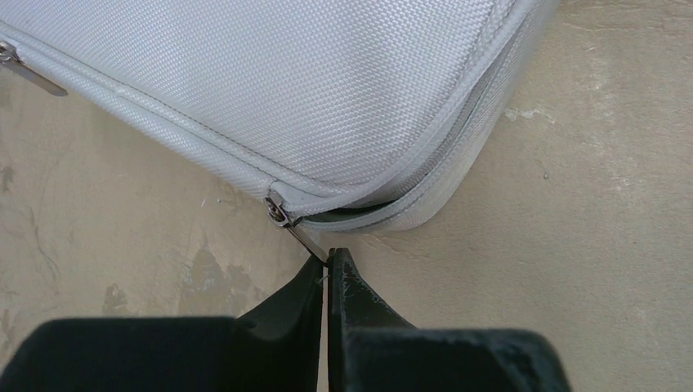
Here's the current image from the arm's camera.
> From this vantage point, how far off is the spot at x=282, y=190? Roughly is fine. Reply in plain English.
Measured from the camera, the spot at x=282, y=190 is 12 centimetres away.
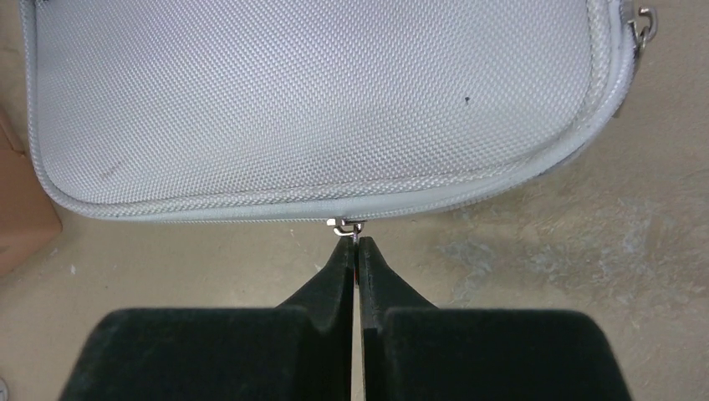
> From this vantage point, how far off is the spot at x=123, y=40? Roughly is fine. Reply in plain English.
Measured from the camera, the spot at x=123, y=40 is 14 centimetres away.
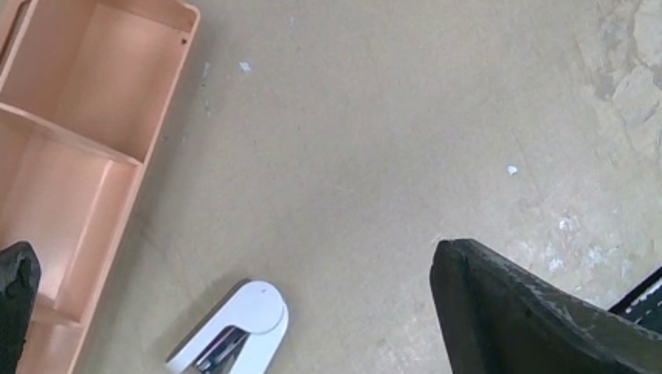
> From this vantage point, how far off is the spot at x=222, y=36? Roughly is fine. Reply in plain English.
Measured from the camera, the spot at x=222, y=36 is 37 centimetres away.
